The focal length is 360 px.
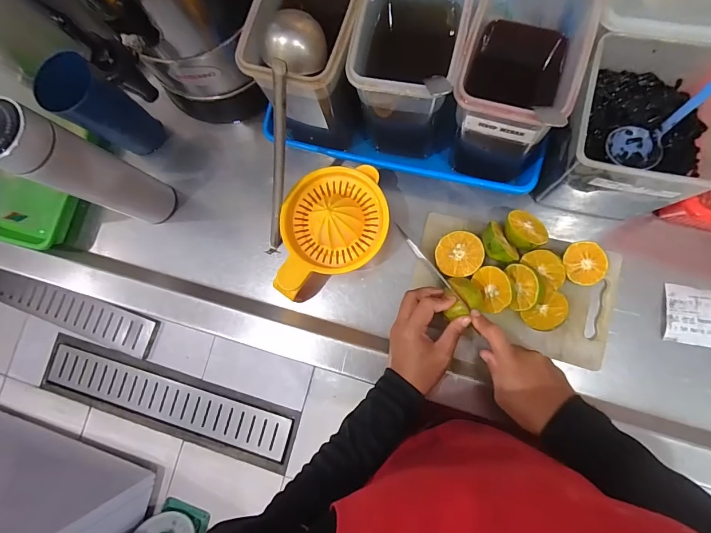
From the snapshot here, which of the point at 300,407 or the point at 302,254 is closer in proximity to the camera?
the point at 302,254

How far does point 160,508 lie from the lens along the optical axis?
1.269 m

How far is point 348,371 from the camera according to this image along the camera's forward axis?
18.21 inches

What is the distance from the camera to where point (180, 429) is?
130.1 centimetres

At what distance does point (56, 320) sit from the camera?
1.265m

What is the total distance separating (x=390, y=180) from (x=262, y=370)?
100.2 cm

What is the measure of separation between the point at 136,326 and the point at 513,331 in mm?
1286

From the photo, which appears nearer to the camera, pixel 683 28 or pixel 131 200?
pixel 683 28

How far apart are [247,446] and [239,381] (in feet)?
0.726

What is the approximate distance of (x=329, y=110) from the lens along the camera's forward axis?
1.353 feet

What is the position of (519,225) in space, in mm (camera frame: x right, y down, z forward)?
(195, -49, 427)

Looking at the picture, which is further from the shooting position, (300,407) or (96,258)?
(300,407)

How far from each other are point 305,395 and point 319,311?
0.849 meters

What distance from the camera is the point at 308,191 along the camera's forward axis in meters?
0.472

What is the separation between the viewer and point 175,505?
1.292 metres

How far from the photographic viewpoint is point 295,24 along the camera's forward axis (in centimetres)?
33.5

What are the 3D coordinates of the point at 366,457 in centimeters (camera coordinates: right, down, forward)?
(1.2, 19.0, 36.2)

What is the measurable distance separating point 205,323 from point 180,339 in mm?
942

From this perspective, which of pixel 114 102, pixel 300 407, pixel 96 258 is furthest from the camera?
pixel 300 407

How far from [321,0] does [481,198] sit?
1.023ft

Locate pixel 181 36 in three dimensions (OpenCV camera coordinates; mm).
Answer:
(-206, -273, 433)

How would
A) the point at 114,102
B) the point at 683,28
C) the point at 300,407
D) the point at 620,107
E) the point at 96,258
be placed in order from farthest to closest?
the point at 300,407, the point at 96,258, the point at 114,102, the point at 620,107, the point at 683,28

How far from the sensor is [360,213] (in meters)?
0.458
